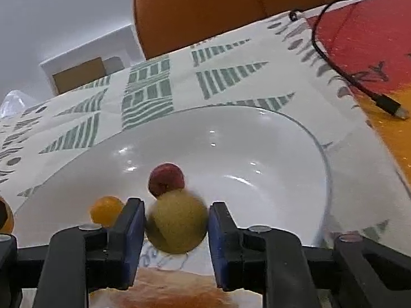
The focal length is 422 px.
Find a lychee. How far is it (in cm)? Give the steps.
Position in the image: (166, 179)
Edge pixels: (148, 185), (182, 172)
Apparent size = sqrt((182 - 148)^2 + (185 - 172)^2) = 36 px
Real size: about 2.3 cm
Depth = focal length * real size / apparent size = 422 * 2.3 / 36 = 27.0 cm
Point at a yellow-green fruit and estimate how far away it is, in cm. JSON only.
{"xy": [176, 222], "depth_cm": 12.5}
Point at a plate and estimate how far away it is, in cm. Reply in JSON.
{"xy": [279, 153], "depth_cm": 23.3}
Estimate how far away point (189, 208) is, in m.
0.128
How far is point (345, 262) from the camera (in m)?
0.078
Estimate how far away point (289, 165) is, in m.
0.220
